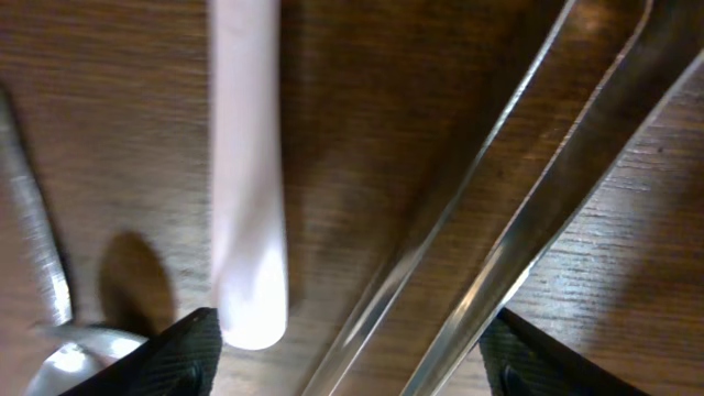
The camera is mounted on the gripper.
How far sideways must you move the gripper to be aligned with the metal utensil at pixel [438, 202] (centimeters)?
2.1 centimeters to the right
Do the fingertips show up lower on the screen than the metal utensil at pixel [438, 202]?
yes
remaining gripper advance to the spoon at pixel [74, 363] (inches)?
approximately 0.6 inches
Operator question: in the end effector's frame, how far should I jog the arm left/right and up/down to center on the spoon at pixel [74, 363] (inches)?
3.8 inches to the left, 1.3 inches down
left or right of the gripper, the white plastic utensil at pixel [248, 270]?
left
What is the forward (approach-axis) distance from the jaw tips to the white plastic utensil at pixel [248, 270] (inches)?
approximately 0.3 inches
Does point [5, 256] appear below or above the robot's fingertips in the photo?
above
